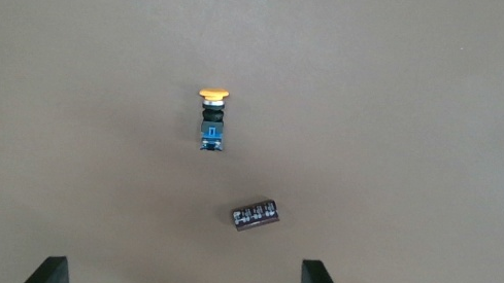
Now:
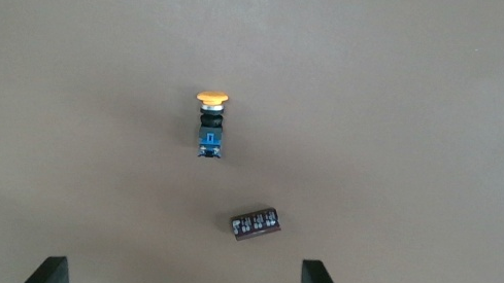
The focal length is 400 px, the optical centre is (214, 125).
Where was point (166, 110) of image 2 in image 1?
[170, 106]
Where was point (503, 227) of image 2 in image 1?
[491, 217]
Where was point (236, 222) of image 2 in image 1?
[237, 213]
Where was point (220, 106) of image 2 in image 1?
[221, 101]
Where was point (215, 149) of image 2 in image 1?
[217, 143]
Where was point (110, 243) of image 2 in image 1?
[116, 235]
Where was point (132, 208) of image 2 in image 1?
[137, 201]
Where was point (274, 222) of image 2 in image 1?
[273, 213]
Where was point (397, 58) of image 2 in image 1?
[387, 56]
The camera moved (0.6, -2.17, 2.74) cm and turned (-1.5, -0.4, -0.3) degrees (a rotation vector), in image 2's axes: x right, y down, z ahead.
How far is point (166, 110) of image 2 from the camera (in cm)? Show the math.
Same point in image 1: (170, 106)
Lens distortion: small
Corrected for the turn = (170, 106) rotated by (1.5, 0.4, 0.3) degrees = (173, 95)
Shift in y = 95 - 110 = -15 px
Pixels from centre = 95 - 125 = -30 px
Depth = (focal length · move down - pixels from centre · move ahead) / shift = (400 · (-2.17) - (-30) · 2.74) / (-15) = (-868 - (-82.2)) / (-15) = -785.8 / (-15) = 52.4 cm
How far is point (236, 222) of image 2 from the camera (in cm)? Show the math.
Same point in image 1: (237, 213)
Lens distortion: small
Corrected for the turn = (237, 213) rotated by (1.5, 0.4, 0.3) degrees = (239, 202)
Shift in y = 202 - 222 = -20 px
Pixels from centre = 202 - 125 = 77 px
Depth = (focal length · move down - pixels from centre · move ahead) / shift = (400 · (-2.17) - 77 · 2.74) / (-20) = (-868 - 210.98) / (-20) = -1078.98 / (-20) = 53.9 cm
